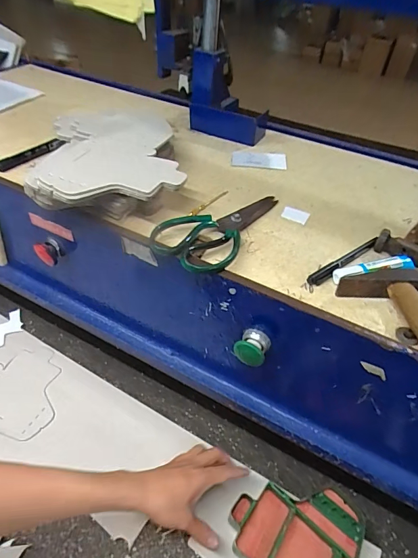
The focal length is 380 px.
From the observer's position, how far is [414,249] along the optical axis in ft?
1.524

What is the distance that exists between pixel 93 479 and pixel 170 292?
0.769ft

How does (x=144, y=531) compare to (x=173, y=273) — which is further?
(x=144, y=531)

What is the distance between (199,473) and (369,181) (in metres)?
0.495

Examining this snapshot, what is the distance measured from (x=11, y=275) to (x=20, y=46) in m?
0.563

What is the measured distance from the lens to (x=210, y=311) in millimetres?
478

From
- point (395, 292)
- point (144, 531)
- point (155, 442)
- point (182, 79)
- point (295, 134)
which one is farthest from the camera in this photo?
point (295, 134)

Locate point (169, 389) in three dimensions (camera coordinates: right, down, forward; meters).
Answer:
(-0.070, 0.196, 0.678)

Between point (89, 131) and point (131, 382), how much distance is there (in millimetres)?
419

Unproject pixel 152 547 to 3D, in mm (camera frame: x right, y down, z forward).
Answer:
(-76, 359, 513)

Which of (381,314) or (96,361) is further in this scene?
(96,361)

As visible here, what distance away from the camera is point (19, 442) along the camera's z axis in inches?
23.52

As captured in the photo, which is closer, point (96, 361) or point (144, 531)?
point (144, 531)

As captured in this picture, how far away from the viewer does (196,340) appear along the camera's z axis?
1.760 ft

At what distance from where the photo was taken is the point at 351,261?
0.470 metres

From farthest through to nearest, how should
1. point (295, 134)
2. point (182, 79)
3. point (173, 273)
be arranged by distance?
point (295, 134)
point (182, 79)
point (173, 273)

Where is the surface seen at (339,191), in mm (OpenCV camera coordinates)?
(201, -135, 591)

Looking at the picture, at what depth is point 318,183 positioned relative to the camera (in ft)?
2.010

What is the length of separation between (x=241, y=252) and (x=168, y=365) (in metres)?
0.209

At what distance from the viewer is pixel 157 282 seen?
504mm

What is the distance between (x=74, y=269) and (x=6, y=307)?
0.274m

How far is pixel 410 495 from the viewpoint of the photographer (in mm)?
460

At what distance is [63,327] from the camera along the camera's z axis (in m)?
0.754
